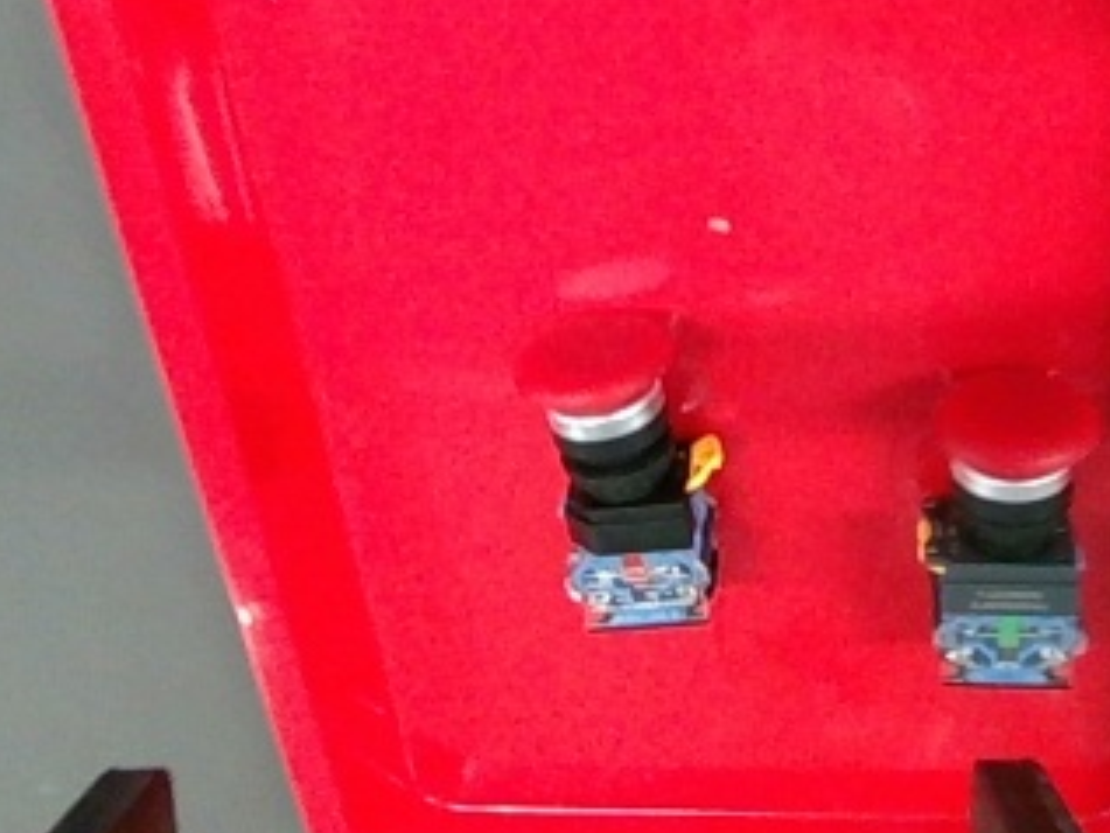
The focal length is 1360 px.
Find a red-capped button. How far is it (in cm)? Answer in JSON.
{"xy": [1017, 428], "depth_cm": 31.7}
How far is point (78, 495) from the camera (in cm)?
39.1
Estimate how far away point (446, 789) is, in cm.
42.8
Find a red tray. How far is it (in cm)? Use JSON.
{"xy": [870, 29], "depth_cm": 30.2}
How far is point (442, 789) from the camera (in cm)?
42.8
